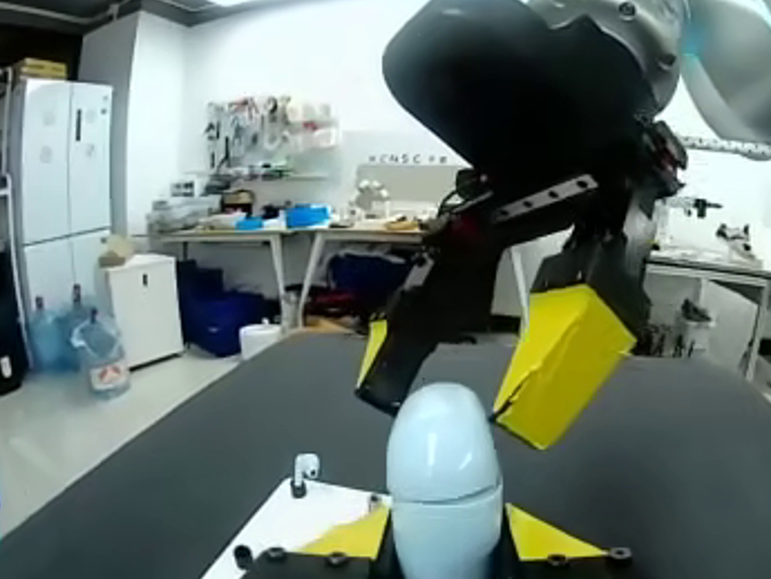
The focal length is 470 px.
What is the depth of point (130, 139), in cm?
263.8
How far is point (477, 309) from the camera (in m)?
0.230
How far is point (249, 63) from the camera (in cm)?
297.0
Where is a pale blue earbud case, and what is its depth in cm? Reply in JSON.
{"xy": [445, 481], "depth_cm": 8.4}
